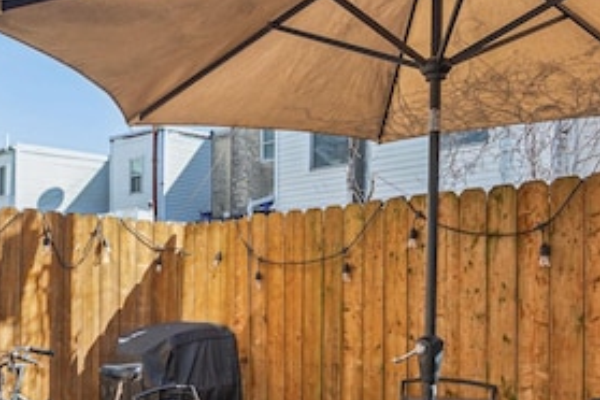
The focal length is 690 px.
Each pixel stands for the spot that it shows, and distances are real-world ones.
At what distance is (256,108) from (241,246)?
5.85 ft

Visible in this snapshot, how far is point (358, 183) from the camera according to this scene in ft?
29.2

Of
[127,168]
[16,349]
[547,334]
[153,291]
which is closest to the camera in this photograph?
[547,334]

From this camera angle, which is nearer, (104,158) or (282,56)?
(282,56)

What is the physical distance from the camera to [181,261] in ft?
17.3

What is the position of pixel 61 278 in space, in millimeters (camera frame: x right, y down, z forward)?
(-1635, 535, 4547)

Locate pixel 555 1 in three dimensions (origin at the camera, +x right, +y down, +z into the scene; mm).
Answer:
(845, -649, 2495)

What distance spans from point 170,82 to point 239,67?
31 centimetres

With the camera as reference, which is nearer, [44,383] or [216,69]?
[216,69]

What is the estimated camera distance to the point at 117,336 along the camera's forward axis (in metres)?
4.84

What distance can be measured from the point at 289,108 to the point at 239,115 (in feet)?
0.82

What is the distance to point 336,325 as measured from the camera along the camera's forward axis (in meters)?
4.29

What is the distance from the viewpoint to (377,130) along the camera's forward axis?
3744 millimetres

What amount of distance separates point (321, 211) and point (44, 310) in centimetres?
196

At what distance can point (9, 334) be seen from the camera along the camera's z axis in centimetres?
423

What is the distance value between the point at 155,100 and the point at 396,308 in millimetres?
1849

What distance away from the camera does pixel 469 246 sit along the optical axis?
3699 millimetres

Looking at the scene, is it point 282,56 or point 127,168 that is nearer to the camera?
point 282,56

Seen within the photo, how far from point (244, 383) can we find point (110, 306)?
1115 millimetres

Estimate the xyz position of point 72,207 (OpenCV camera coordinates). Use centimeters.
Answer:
(-533, 19, 1573)

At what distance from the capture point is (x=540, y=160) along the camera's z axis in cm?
655

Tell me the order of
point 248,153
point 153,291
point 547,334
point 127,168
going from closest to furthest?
1. point 547,334
2. point 153,291
3. point 248,153
4. point 127,168

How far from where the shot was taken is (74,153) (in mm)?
15836
